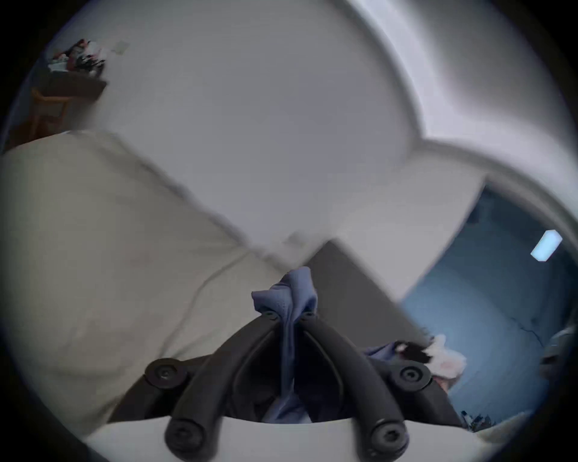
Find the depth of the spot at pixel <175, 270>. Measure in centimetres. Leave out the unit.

52.6

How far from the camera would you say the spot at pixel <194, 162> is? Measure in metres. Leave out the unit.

0.910

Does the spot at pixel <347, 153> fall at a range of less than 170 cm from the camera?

Yes

